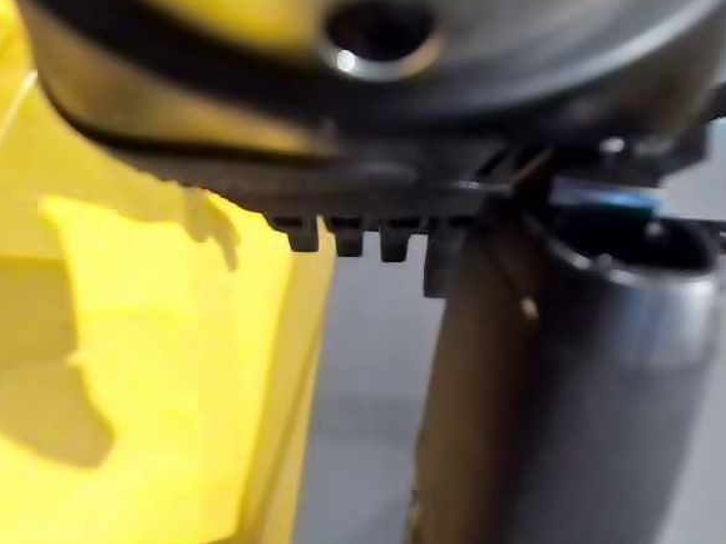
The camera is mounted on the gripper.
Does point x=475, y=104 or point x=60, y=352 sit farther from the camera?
point x=60, y=352
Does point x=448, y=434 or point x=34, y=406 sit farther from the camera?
point x=34, y=406
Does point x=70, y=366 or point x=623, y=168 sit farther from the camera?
point x=70, y=366
